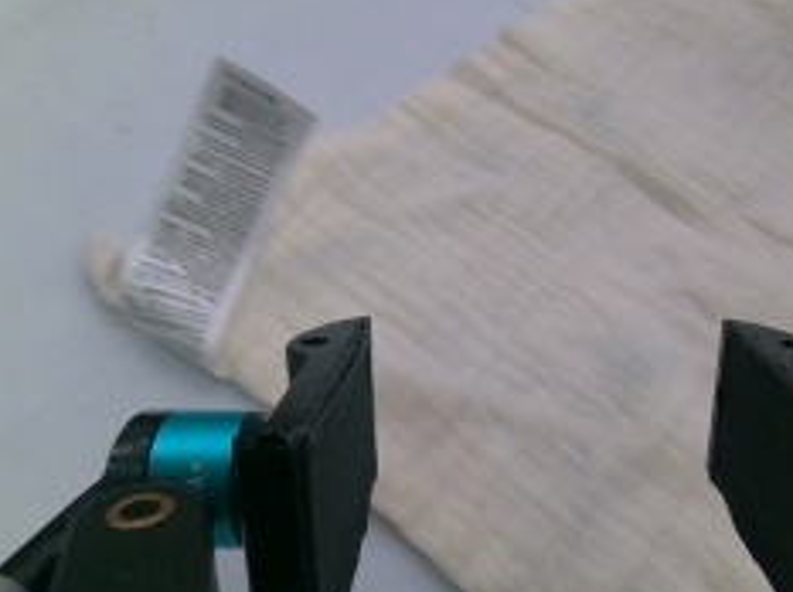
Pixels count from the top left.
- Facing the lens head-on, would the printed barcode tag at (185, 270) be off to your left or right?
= right
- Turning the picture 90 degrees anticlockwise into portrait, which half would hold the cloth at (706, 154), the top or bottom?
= top
